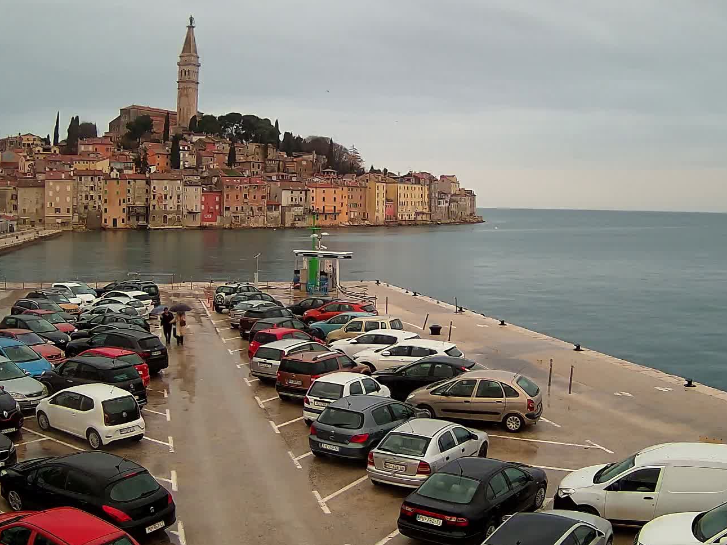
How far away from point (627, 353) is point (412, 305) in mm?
12939

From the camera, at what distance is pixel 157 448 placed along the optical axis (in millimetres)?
13305

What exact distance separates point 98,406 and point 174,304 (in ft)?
61.3

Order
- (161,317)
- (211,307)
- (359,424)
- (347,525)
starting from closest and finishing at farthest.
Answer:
(347,525) → (359,424) → (161,317) → (211,307)

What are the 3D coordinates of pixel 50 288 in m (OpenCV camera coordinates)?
(-14.90, 0.77, 37.91)

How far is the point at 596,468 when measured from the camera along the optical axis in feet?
35.2

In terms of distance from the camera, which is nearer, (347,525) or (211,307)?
(347,525)

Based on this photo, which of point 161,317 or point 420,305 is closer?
point 161,317

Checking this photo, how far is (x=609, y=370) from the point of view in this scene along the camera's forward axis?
20973 mm

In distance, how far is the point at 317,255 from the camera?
116ft

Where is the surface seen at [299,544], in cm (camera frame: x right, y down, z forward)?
(-76, 328, 951)

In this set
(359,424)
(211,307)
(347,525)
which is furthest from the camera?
(211,307)

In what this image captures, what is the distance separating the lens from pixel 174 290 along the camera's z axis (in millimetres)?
40485

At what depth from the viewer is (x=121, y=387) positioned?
50.3ft

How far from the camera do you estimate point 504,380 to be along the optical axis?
48.2 ft

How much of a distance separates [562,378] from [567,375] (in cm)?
48

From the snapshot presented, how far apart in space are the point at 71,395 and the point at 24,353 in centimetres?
524

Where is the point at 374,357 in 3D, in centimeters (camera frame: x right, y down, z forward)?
(26, 205, 1911)

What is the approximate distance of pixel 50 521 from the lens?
804 cm

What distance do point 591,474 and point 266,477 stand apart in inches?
187

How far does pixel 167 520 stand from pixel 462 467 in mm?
3592

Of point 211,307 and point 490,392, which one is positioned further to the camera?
point 211,307

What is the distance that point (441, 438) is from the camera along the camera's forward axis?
11.3 metres
